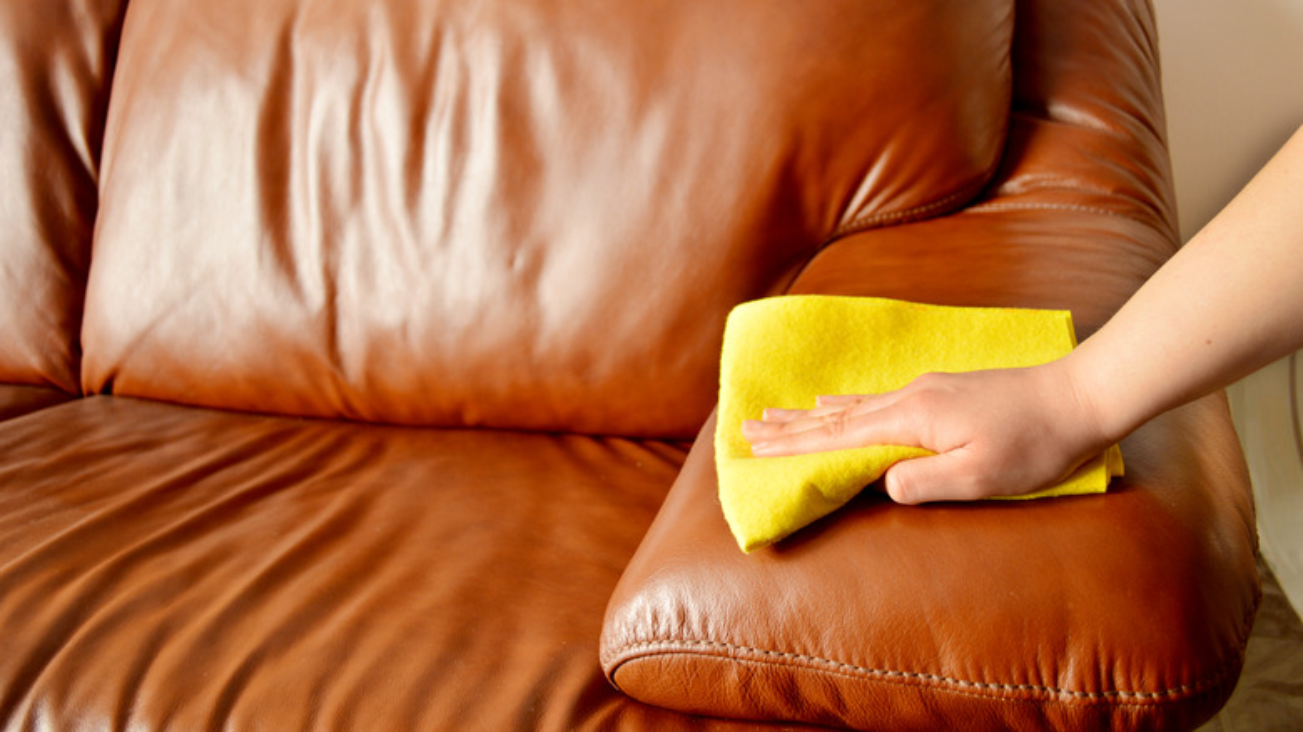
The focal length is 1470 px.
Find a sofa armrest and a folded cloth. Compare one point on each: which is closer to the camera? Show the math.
Sofa armrest: pixel (958, 600), depth ~ 60.8 cm
Folded cloth: pixel (856, 366), depth ~ 74.0 cm
Depths: 60.8 < 74.0
Closer: sofa armrest
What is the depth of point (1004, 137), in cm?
93.8
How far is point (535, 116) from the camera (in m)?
0.963
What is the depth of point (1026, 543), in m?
0.619
